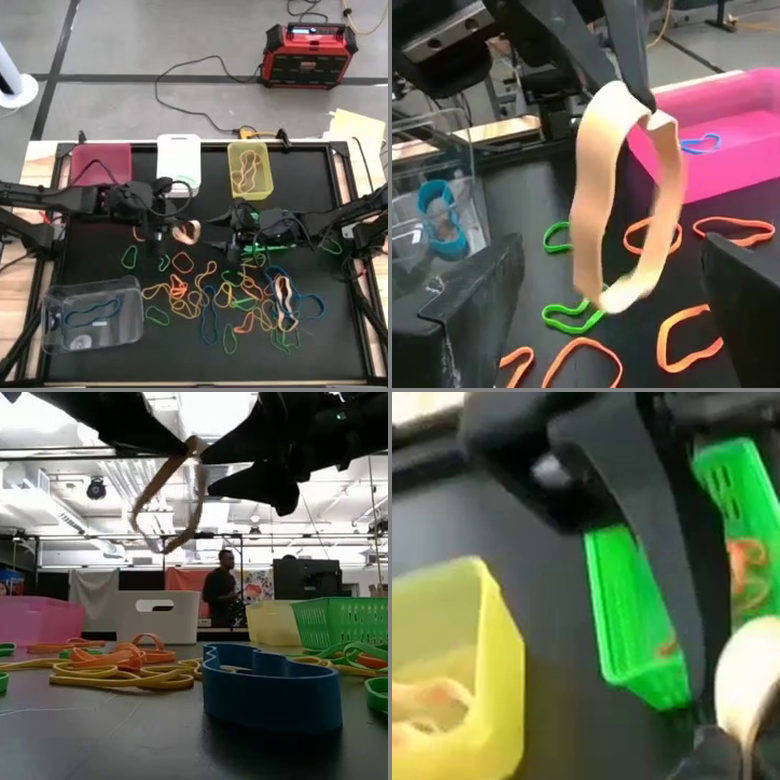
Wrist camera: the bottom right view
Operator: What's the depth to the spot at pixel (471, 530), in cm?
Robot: 55.4 cm or so.
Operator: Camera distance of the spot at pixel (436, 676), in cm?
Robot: I'd estimate 45.3 cm.
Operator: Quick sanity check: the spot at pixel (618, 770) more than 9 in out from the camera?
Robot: yes
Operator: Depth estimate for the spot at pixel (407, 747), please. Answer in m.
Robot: About 0.345 m.
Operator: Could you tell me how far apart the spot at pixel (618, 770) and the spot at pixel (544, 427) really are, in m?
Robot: Just about 0.225 m.
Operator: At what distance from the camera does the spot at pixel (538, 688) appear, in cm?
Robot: About 41.8 cm from the camera.
